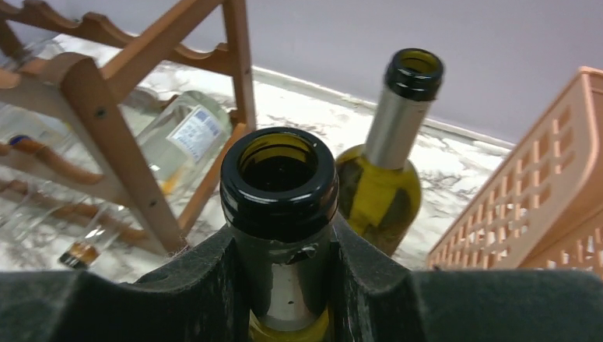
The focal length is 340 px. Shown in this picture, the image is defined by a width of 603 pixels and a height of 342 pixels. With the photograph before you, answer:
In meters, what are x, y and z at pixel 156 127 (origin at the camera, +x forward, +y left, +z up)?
(0.423, 0.181, 0.055)

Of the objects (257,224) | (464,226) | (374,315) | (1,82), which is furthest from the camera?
(464,226)

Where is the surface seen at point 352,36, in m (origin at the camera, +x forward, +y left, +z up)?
(0.524, -0.079, 0.210)

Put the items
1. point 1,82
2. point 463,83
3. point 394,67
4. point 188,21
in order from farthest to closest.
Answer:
point 463,83, point 188,21, point 1,82, point 394,67

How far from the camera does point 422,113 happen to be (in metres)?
0.18

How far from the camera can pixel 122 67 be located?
224 mm

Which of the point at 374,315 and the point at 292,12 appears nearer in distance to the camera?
the point at 374,315

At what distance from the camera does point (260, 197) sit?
0.239 feet

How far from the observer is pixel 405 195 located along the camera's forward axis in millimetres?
228

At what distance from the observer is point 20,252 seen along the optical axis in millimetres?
397

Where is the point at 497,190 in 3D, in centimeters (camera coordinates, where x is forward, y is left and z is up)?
(27.1, -15.9, -1.6)

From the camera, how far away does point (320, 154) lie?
8.1cm

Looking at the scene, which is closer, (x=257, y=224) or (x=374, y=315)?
(x=374, y=315)

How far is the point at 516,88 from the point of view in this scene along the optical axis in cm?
48.6

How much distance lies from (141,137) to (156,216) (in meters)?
0.14

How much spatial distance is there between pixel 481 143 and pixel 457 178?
94 millimetres

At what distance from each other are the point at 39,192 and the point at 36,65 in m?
0.27

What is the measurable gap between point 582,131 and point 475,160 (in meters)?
0.36

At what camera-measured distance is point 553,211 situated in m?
0.18

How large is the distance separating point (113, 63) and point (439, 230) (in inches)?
15.79

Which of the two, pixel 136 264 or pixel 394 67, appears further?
pixel 136 264

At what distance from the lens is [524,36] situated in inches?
17.06

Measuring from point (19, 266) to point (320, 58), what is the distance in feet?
1.65
